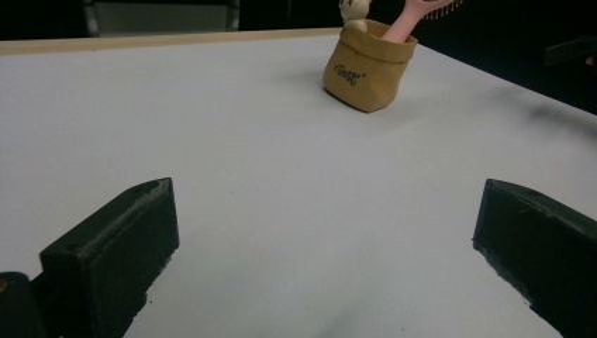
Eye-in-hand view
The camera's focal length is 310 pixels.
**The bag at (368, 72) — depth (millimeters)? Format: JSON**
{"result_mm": 307}

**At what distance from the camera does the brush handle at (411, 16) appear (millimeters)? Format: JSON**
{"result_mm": 319}

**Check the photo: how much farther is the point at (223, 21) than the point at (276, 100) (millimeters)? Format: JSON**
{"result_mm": 1541}

